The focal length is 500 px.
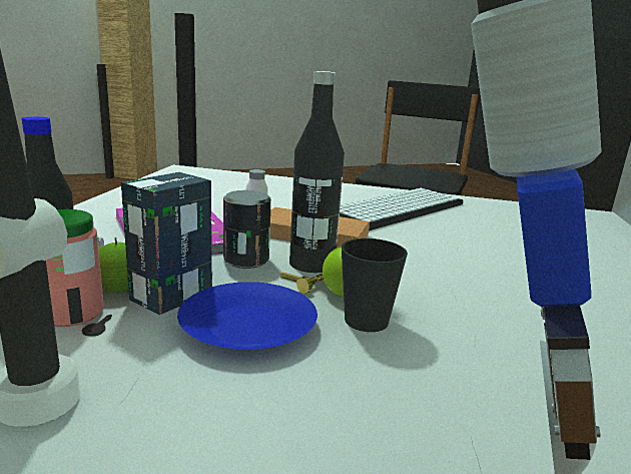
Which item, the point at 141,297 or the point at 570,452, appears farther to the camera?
the point at 141,297

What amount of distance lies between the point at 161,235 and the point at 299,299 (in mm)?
194

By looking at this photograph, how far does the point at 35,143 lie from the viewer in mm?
597

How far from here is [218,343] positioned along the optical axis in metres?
0.558

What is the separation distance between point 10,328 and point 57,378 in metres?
0.065

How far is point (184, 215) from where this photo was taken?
0.631 meters

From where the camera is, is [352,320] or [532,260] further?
[352,320]

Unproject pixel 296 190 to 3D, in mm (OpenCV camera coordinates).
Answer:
(-28, -70, 763)

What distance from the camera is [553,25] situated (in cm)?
20.3

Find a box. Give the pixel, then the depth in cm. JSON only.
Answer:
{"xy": [167, 239], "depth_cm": 61.8}

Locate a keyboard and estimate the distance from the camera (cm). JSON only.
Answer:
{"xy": [398, 206], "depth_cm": 111.9}

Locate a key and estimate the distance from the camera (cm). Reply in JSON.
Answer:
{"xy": [96, 327], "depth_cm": 59.7}

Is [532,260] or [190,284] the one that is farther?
[190,284]

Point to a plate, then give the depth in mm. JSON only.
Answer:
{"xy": [247, 315], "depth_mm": 644}

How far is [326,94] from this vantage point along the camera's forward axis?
0.723 meters

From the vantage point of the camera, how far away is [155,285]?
0.626 metres

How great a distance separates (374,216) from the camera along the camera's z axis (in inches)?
40.88

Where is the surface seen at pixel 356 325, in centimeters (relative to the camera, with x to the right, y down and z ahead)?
(5.1, 11.1, 63.2)

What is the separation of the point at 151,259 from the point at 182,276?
52 millimetres

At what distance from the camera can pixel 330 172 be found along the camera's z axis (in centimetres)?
74.2

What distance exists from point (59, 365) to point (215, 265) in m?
0.348
